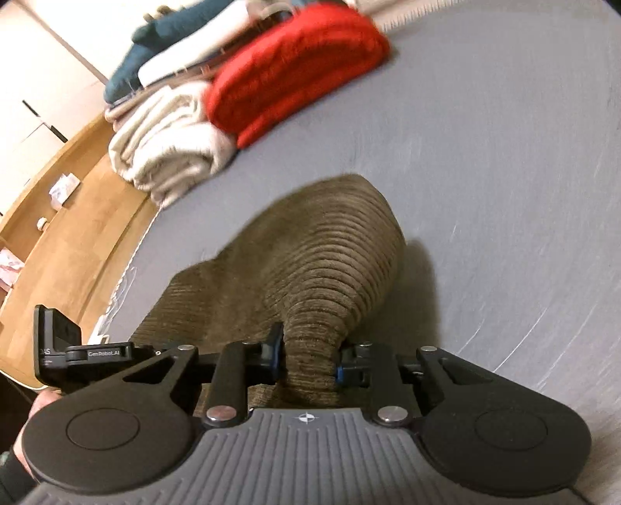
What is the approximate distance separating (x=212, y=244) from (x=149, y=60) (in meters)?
0.843

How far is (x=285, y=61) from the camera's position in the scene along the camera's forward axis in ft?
2.047

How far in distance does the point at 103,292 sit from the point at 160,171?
522mm

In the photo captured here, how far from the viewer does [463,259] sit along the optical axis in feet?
0.768

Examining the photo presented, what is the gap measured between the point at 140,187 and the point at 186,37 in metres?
0.646

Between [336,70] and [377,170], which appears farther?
[336,70]

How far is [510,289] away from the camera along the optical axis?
19.1 cm

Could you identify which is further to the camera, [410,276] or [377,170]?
[377,170]

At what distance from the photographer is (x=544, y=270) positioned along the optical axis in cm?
17.6

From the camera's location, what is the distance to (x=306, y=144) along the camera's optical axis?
23.78 inches

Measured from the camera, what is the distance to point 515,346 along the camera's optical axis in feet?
0.541

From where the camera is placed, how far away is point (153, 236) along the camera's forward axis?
1.058 metres

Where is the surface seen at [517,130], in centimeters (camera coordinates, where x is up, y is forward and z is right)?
(15.7, 25.9, 25.1)

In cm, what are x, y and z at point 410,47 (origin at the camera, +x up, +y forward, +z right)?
(59.3, 61.2, 27.9)

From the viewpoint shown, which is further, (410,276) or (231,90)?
(231,90)

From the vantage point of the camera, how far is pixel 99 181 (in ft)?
3.183

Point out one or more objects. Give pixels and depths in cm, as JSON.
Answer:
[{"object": "cream blanket", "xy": [167, 148], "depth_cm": 88.3}, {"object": "wooden floor", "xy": [70, 233], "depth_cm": 84.4}, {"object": "folded red knit", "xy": [295, 70], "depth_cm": 65.4}, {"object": "sheet", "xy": [504, 175], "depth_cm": 24.6}]

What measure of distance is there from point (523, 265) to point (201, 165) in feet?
3.231
